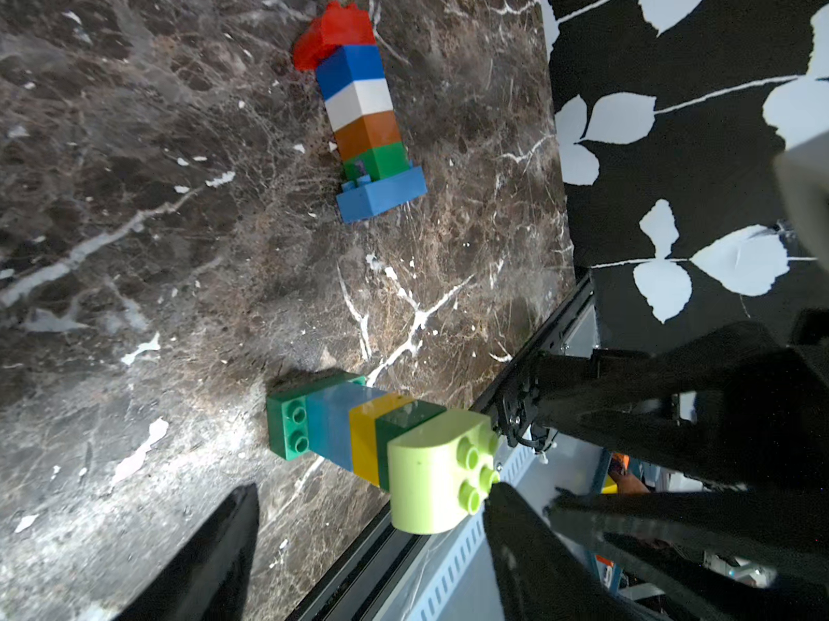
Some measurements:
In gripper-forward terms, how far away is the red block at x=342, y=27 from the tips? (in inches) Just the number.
7.7
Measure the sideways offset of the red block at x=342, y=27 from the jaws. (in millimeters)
left by 15
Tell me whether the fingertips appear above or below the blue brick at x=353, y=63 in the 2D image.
Below.
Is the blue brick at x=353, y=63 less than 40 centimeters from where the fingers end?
Yes.
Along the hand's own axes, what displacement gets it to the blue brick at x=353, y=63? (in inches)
left by 0.3, then up by 4.5, then forward by 7.6
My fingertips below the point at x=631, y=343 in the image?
Yes.
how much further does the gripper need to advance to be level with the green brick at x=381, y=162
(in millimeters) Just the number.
185
